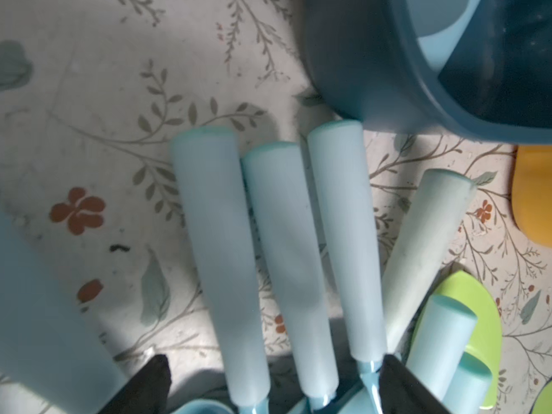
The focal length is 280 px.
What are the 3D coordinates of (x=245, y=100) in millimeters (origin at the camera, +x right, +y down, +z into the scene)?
(-14, -45, 126)

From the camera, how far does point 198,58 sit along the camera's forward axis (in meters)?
0.116

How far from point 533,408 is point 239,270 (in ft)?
1.088

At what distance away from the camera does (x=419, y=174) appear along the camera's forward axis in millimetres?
173

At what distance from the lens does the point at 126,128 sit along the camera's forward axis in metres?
0.108

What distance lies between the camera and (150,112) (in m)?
0.111

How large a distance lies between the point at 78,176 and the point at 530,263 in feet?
1.040

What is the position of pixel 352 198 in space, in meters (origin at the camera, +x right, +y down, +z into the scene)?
(0.031, -0.003, 0.116)

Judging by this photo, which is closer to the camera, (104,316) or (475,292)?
(104,316)

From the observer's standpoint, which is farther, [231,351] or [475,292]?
[475,292]

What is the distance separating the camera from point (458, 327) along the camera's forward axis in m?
0.156

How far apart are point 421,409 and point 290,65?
0.424 feet

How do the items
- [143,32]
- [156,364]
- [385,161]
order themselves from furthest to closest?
[385,161] → [143,32] → [156,364]

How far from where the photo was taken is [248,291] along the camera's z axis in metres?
0.104

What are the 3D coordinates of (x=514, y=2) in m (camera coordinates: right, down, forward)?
(0.145, -0.116, 0.173)

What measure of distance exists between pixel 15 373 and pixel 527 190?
28.5cm

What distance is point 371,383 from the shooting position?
12.9 cm

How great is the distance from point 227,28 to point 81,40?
2.17 inches

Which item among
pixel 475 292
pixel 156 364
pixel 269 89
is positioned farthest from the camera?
pixel 475 292

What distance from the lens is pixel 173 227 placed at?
0.119m

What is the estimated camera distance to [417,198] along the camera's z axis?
0.476 feet
